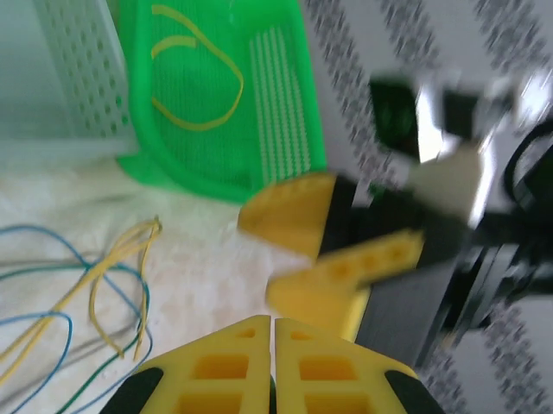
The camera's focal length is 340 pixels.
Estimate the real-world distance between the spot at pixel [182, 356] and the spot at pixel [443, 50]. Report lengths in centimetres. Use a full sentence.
The segment joining the spot at pixel [182, 356] and the spot at pixel [443, 50] has a length of 67.6 cm.
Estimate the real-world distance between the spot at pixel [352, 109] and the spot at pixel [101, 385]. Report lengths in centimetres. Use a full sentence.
The segment joining the spot at pixel [352, 109] and the spot at pixel [101, 385] has a length of 62.1 cm.
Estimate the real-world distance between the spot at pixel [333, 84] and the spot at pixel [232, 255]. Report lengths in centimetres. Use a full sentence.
The segment joining the spot at pixel [333, 84] and the spot at pixel [232, 255] has a length of 46.4 cm.
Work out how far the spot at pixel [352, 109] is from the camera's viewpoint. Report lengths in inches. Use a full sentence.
In camera coordinates, the spot at pixel [352, 109] has a depth of 27.1 in.
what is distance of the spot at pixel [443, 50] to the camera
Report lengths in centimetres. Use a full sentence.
Relative to the camera, the spot at pixel [443, 50] sits at a depth of 58.2 cm.
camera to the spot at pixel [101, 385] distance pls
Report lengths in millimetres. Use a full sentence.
The depth of the spot at pixel [101, 385] is 260 mm.
